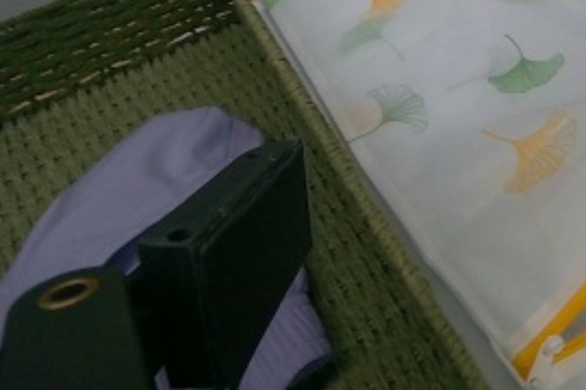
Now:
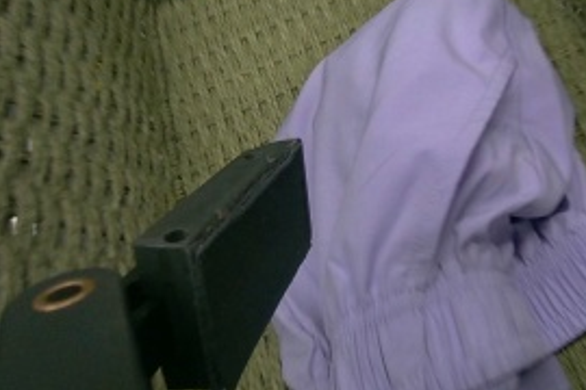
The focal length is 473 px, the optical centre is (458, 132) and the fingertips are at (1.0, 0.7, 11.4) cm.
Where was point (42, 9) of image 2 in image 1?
out of view
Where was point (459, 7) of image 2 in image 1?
[184, 129]
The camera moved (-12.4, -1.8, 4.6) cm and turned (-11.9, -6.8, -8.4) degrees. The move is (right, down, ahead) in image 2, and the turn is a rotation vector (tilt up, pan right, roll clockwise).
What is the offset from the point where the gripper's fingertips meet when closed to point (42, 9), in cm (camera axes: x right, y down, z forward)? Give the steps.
Match in image 1: out of view, so can't triangulate
Depth ≈ 22.0 cm
Right of the camera ≈ -19.6 cm
Down from the camera ≈ -5.8 cm
From the fingertips = (right, down, depth) - fingertips = (-19.6, -5.8, 22.0) - (1.0, 0.7, 11.4) = (-20.6, -6.5, 10.6) cm
Is that point where the fingertips would close? no
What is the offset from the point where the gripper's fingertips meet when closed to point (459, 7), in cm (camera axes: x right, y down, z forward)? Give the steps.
Match in image 1: (184, 129)
Lens distortion: small
Corrected for the turn = (184, 129) rotated by (11.9, 6.8, 8.4) degrees = (258, -3)
Disparity in x = 258 - 459 = -201 px
Pixels from centre = 258 - 458 = -200 px
Depth = (focal length · move right - pixels from centre · move ahead) / disparity = (473 · (-12.4) - (-200) · 4.6) / (-201) = (-5865.2 - (-920)) / (-201) = -4945.2 / (-201) = 24.6 cm
Right of the camera = (x - centre x) · depth / focal length = (459 - 458) · 24.6 / 473 = 0.1 cm
Down from the camera = (y - centre y) · depth / focal length = (7 - 132) · 24.6 / 473 = -6.5 cm
From the fingertips = (right, down, depth) - fingertips = (0.1, -6.5, 24.6) - (1.0, 0.7, 11.4) = (-0.9, -7.2, 13.2) cm
Is that point where the fingertips would close? no
